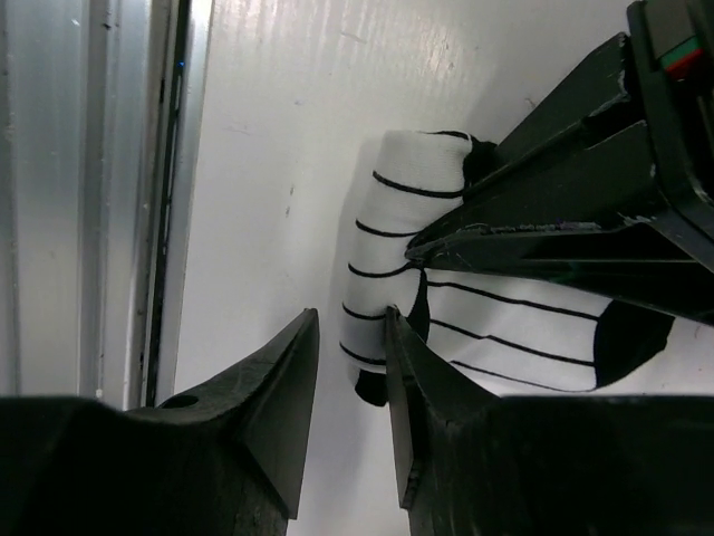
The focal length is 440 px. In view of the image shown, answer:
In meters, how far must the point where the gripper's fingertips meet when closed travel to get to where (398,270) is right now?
0.024

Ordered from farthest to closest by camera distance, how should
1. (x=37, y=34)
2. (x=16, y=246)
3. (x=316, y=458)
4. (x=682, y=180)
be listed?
1. (x=316, y=458)
2. (x=16, y=246)
3. (x=37, y=34)
4. (x=682, y=180)

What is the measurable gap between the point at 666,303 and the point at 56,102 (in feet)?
0.642

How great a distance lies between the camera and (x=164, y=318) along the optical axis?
0.553 ft

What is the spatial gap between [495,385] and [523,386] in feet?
0.038

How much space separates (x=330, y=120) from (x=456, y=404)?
108 mm

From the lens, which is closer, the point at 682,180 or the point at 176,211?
the point at 682,180

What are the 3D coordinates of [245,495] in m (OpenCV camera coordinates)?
(-0.019, 0.037, 0.070)

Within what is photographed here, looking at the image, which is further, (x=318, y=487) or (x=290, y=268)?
(x=318, y=487)

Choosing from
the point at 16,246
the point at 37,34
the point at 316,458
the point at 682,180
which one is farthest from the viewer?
the point at 316,458

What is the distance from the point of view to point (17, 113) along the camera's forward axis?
13.8 centimetres

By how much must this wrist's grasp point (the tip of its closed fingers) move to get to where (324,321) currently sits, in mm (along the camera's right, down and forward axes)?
(-11, 3, 24)

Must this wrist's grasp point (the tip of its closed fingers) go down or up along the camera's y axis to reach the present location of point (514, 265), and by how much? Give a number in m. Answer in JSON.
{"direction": "up", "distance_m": 0.019}

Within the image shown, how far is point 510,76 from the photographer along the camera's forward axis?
148 millimetres

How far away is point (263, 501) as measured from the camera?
80mm

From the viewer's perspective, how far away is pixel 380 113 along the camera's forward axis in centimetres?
14.9

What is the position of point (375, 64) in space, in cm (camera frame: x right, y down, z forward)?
(0.3, -6.6, 14.4)

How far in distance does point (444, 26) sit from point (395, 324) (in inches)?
3.82

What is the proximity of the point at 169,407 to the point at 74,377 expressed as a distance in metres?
0.130

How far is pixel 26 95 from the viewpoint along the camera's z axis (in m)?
0.136

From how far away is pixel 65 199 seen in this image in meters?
0.148

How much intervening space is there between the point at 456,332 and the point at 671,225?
0.098m

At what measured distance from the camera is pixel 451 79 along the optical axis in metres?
0.147

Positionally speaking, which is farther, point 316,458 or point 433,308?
point 316,458

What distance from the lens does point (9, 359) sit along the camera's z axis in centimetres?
16.5

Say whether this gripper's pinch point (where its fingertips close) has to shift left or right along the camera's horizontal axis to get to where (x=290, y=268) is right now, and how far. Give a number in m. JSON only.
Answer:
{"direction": "left", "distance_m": 0.023}

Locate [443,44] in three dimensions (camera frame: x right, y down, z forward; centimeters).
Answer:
(2.5, -7.3, 14.3)
